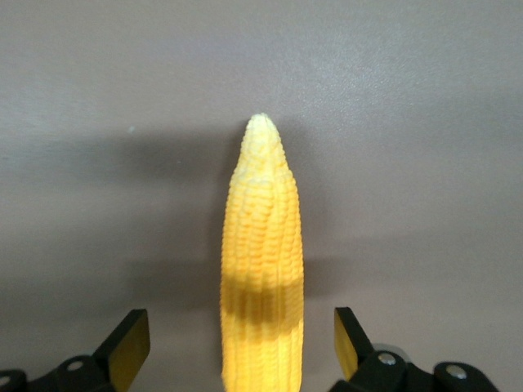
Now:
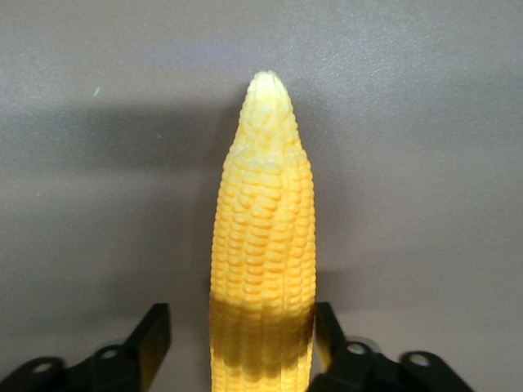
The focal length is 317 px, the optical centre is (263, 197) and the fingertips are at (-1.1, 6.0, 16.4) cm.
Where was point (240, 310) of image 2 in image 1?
[245, 292]
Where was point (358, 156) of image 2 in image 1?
[334, 173]
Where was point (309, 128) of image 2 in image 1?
[295, 152]
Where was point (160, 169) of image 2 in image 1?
[179, 186]
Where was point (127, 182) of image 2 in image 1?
[152, 197]
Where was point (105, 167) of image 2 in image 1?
[134, 186]
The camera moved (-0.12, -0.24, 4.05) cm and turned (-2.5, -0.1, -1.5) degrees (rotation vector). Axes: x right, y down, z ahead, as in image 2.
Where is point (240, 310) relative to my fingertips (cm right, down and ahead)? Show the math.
Same point in image 1: (245, 292)
Lens distortion: small
With the camera's turn undone = (245, 292) rotated by (2.5, 0.1, 1.5) degrees = (243, 277)
Parallax in y = 277 - 310 = -33 px
Pixels from centre = 277 - 197 = 80 px
Depth = (focal length × move down - pixels from centre × move ahead) / parallax = (317 × (-0.24) - 80 × 4.05) / (-33) = (-76.08 - 324) / (-33) = -400.08 / (-33) = 12.1 cm
Right of the camera = (x - centre x) × depth / focal length = (240 - 263) × 12.1 / 317 = -0.9 cm
Down from the camera = (y - centre y) × depth / focal length = (310 - 197) × 12.1 / 317 = 4.3 cm
From the fingertips = (right, down, depth) - fingertips = (-0.9, 4.3, 12.1) - (-1.1, 6.0, 16.4) = (0.2, -1.7, -4.3) cm
Would closing now pinch that exact spot? no
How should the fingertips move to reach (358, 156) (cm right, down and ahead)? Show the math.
Same point in image 1: (334, 173)
Lens distortion: small
With the camera's turn undone = (334, 173) rotated by (2.5, 0.1, 1.5) degrees = (336, 161)
Parallax in x = 336 - 358 = -22 px
Pixels from centre = 336 - 263 = 73 px
Depth = (focal length × move right - pixels from centre × move ahead) / parallax = (317 × (-0.12) - 73 × 4.05) / (-22) = (-38.04 - 295.65) / (-22) = -333.69 / (-22) = 15.2 cm
Right of the camera = (x - centre x) × depth / focal length = (358 - 263) × 15.2 / 317 = 4.6 cm
Down from the camera = (y - centre y) × depth / focal length = (156 - 197) × 15.2 / 317 = -2.0 cm
From the fingertips = (right, down, depth) - fingertips = (4.6, -2.0, 15.2) - (-1.1, 6.0, 16.4) = (5.7, -8.0, -1.2) cm
Would closing now pinch that exact spot? no
